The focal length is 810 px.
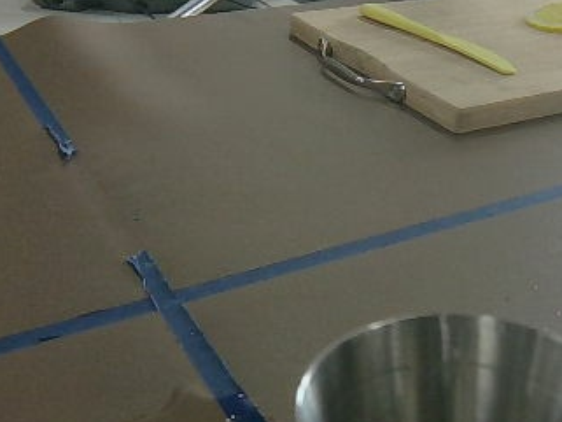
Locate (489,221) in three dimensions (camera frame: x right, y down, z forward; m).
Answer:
(0.103, 0.005, 0.397)

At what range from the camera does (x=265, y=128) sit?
19.85 inches

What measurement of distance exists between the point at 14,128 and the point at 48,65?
0.113 m

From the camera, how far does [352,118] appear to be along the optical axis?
1.700 feet

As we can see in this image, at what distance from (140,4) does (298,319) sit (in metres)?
0.847

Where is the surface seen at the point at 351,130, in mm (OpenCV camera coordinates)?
(43, -50, 501)

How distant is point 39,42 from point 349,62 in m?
0.233

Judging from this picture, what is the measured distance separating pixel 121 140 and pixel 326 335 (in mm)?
218

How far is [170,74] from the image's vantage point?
59.1 cm

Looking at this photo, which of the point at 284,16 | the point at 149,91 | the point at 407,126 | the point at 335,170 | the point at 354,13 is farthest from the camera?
the point at 284,16

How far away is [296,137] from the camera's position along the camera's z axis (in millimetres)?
491

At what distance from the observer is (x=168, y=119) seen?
0.516 metres

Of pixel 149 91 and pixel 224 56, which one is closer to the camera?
pixel 149 91

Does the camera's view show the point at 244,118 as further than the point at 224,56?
No

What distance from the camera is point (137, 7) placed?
109.6 cm

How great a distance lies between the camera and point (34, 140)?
1.597 feet

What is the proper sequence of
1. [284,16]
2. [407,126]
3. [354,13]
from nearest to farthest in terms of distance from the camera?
[407,126]
[354,13]
[284,16]

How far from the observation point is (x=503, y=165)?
0.454m

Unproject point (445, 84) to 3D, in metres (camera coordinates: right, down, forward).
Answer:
(0.106, -0.082, 0.521)

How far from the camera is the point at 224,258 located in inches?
14.63

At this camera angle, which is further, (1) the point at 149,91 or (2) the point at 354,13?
(2) the point at 354,13

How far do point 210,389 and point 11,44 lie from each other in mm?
430

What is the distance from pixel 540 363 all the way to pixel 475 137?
0.334 meters
